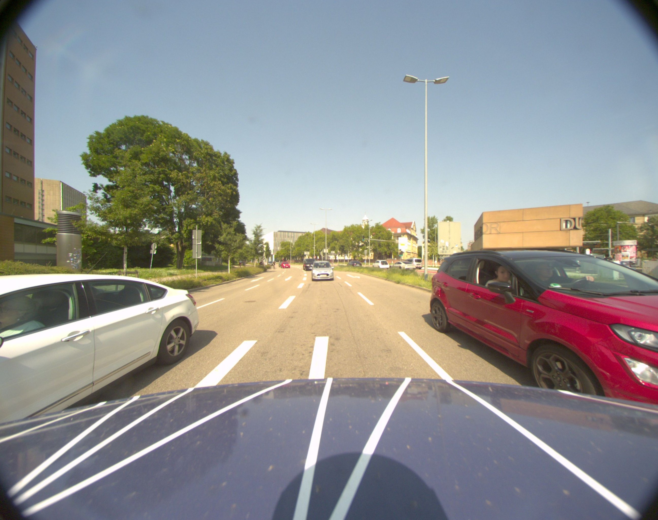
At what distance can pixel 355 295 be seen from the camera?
10764 mm

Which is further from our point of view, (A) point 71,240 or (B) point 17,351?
(A) point 71,240

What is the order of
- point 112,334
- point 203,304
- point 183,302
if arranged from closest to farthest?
point 112,334 < point 183,302 < point 203,304

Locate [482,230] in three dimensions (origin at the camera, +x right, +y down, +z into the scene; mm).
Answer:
(20279, -4282, 30741)

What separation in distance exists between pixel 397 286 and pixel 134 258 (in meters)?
37.2

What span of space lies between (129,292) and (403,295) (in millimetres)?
9408

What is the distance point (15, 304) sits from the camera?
205 centimetres

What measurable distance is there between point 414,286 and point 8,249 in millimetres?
29165

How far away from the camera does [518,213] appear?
28.0 meters

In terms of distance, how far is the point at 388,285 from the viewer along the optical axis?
14.6 m

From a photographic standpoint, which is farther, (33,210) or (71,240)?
(33,210)

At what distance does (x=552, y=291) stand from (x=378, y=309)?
4504 millimetres

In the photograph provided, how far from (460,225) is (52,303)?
1304cm

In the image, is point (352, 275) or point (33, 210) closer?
point (352, 275)

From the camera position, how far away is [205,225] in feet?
89.0

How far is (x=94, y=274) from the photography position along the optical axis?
13.9 meters

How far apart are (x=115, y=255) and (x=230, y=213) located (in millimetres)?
15076

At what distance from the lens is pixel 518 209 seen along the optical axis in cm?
2803

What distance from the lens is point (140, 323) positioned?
302cm

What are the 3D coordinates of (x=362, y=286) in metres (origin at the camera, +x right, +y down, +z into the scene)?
(1.99, 1.47, 14.03)

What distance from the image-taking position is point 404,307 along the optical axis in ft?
25.8

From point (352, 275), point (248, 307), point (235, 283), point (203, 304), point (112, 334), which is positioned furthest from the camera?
point (352, 275)

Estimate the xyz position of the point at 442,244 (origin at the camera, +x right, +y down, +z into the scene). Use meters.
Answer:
(5.44, -0.87, 11.21)
